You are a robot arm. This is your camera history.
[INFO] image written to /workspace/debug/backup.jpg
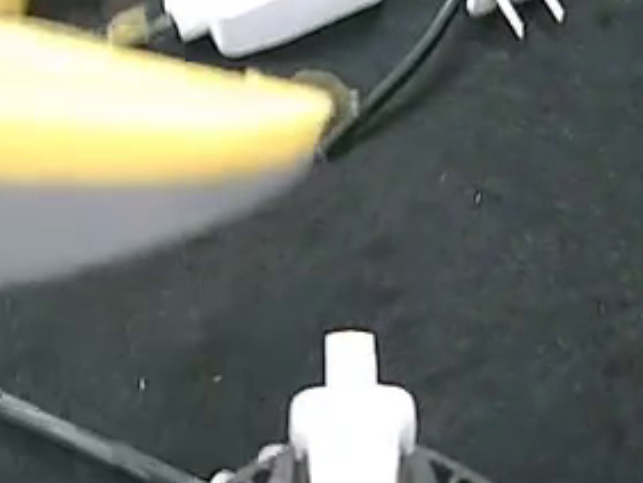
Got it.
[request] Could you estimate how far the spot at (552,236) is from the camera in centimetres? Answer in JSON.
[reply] {"estimate_cm": 25.1}
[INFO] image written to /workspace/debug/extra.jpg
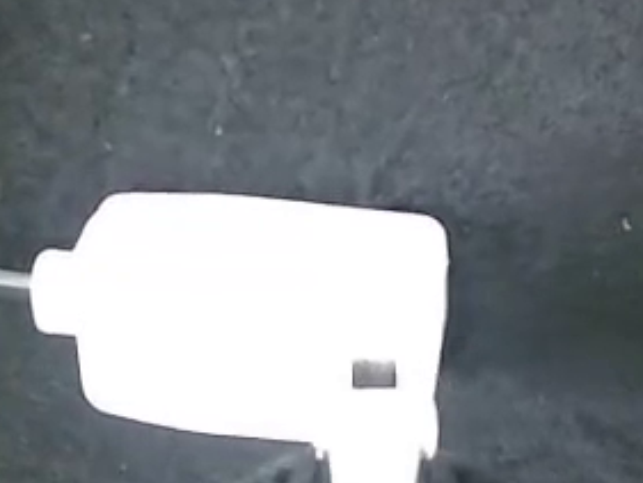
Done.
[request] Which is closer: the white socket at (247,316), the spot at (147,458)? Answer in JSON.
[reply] {"estimate": "white socket at (247,316)"}
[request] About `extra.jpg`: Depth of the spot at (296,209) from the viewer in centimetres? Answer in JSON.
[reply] {"estimate_cm": 14.5}
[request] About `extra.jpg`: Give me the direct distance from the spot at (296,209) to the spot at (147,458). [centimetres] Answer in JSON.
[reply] {"estimate_cm": 5.6}
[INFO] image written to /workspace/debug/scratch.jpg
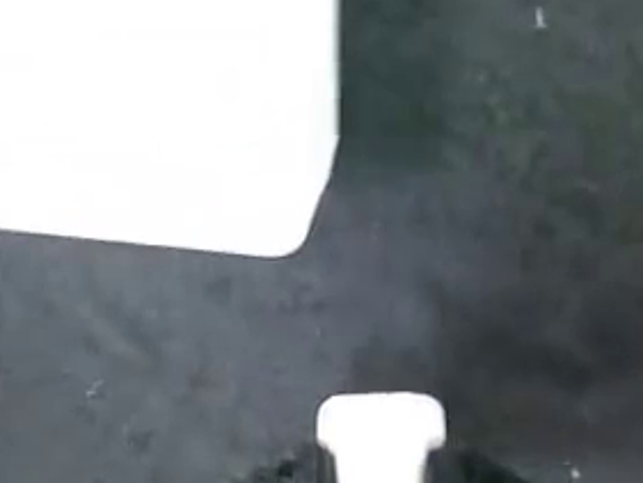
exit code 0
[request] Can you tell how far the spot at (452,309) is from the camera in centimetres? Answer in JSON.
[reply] {"estimate_cm": 12.8}
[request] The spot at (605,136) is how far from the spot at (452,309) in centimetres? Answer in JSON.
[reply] {"estimate_cm": 3.0}
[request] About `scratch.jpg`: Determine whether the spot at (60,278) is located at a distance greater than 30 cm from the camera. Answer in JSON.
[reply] {"estimate": false}
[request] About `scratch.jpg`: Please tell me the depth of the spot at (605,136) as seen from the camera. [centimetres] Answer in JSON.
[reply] {"estimate_cm": 11.0}
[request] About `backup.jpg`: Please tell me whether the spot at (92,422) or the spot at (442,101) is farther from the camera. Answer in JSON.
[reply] {"estimate": "spot at (442,101)"}
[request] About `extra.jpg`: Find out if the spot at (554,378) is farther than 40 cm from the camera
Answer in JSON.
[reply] {"estimate": false}
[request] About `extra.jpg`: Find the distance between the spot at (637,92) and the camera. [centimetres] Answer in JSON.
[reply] {"estimate_cm": 13.4}
